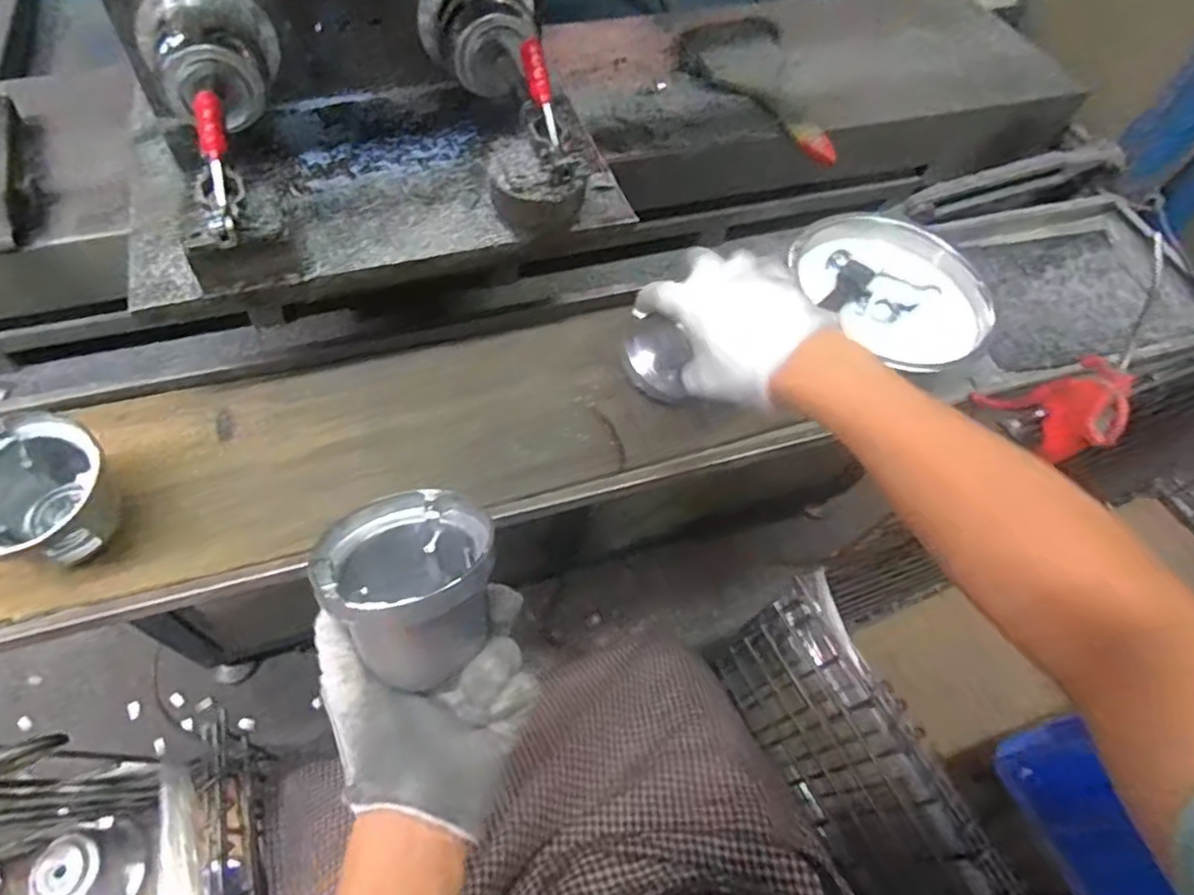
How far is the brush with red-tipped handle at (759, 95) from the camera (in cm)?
66.1
